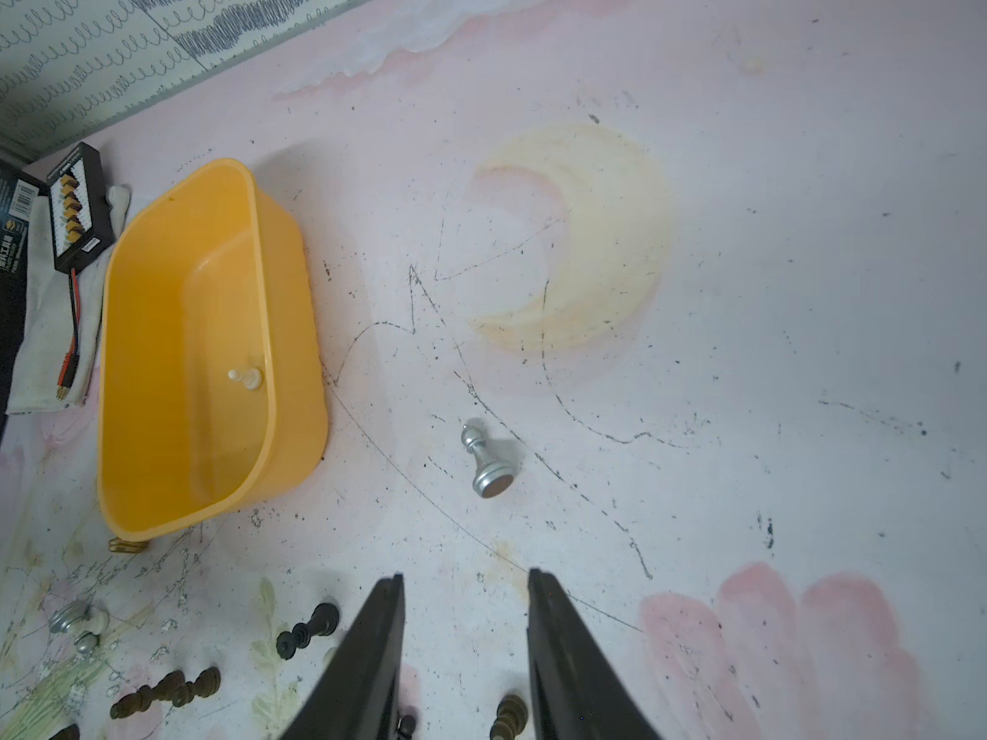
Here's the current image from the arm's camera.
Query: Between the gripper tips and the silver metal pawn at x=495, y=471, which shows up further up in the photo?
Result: the silver metal pawn at x=495, y=471
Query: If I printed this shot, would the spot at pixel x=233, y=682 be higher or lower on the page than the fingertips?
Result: lower
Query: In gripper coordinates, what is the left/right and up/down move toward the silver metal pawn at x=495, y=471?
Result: 1.9 cm right, 6.5 cm down
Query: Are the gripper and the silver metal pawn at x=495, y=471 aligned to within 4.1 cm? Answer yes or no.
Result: no
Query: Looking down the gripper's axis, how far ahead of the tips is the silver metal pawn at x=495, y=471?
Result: about 11.7 cm
